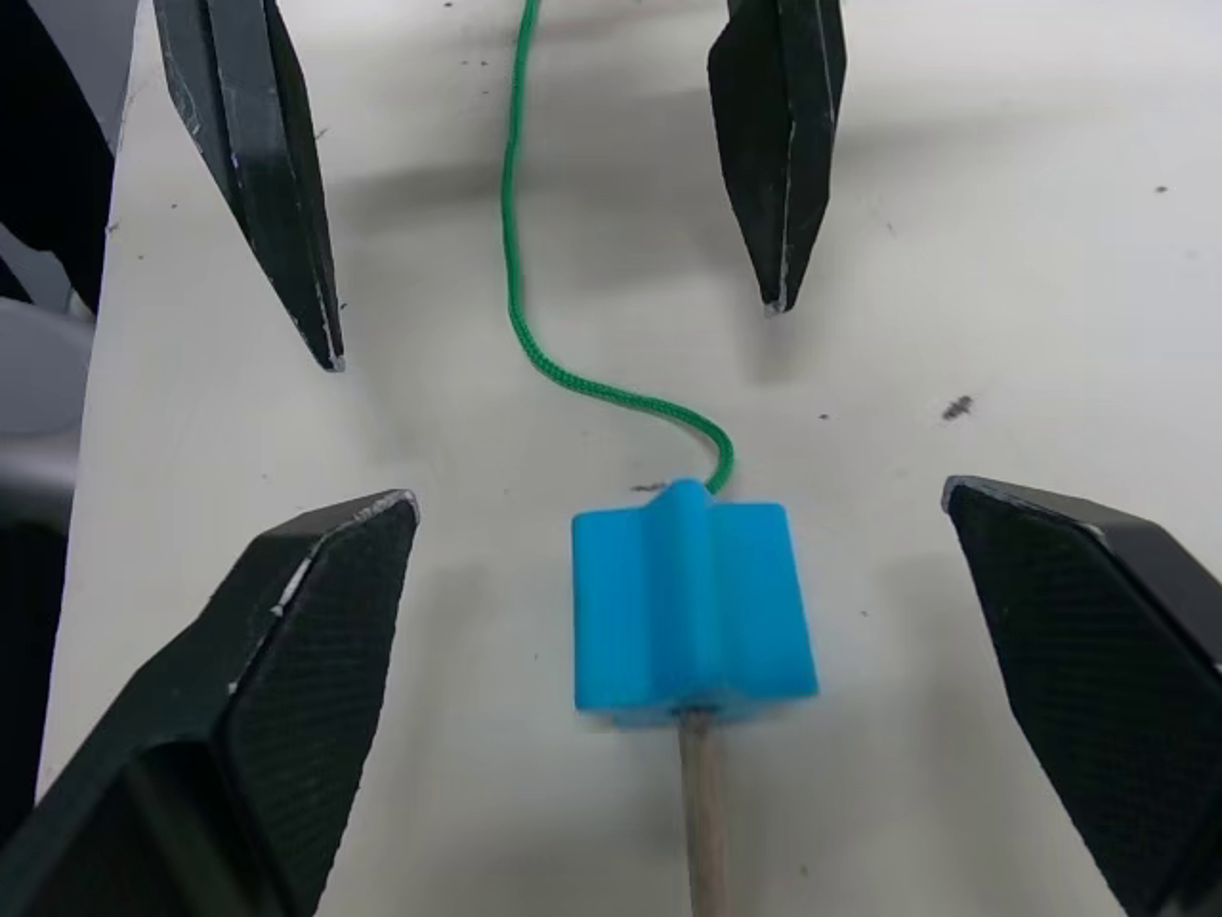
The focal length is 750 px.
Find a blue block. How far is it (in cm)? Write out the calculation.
Location: (690, 619)
Edge pixels: (681, 480), (697, 705)
Size in pixels = √((697 − 681)² + (705 − 480)²) = 226 px
Physical size ≈ 3.1 cm
Distance from the camera = focal length × physical size ÷ size in pixels = 750 × 3.1 ÷ 226 = 10.3 cm
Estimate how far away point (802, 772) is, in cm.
10.8
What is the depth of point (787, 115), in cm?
11.6
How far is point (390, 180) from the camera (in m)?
0.169
